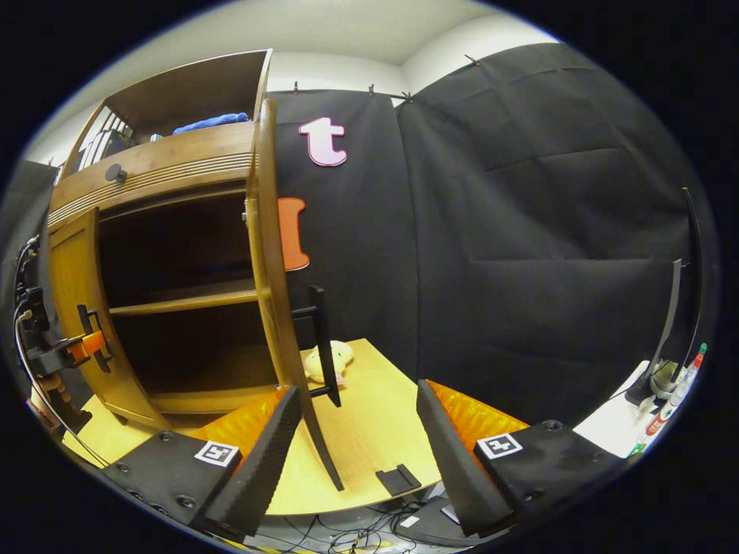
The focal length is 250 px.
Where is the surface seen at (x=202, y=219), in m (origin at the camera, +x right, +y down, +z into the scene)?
(-0.590, -0.238, 0.706)

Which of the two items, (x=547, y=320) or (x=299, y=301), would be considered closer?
(x=547, y=320)

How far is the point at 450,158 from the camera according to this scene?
935mm

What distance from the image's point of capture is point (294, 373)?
173 mm

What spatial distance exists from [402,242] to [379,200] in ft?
0.840

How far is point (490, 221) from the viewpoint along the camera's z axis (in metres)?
0.814

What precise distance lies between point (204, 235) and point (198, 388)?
58.2cm

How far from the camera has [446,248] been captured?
40.35 inches

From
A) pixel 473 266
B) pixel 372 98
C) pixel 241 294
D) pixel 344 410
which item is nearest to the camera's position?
pixel 241 294

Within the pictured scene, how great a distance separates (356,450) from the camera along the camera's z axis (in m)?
0.423

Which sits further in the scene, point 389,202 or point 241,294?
point 389,202

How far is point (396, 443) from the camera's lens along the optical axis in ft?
1.442

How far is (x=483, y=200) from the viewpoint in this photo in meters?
0.830

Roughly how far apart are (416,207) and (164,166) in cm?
106.2

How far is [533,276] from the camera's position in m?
0.675

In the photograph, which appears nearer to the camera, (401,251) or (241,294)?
(241,294)

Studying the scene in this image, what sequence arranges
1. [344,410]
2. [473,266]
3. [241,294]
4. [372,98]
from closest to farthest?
1. [241,294]
2. [344,410]
3. [473,266]
4. [372,98]

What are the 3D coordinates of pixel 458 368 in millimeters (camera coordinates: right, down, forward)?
(402, 458, 973)

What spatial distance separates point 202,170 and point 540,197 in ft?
2.981

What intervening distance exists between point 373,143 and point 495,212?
2.361 feet

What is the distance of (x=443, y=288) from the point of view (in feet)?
3.463

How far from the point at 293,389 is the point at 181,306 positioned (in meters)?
0.391

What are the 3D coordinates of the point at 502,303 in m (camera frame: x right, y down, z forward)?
(0.479, 0.104, 0.789)
